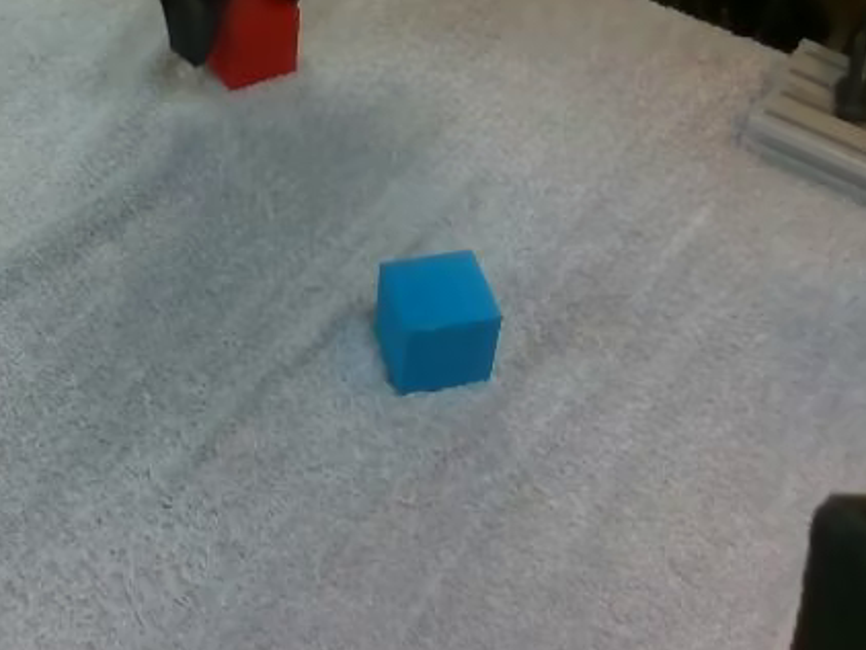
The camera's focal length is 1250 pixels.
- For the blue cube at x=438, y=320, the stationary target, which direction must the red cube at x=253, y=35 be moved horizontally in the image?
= right
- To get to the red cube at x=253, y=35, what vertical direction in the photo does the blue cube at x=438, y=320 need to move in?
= up
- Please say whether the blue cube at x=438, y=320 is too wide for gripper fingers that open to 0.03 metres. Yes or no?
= yes
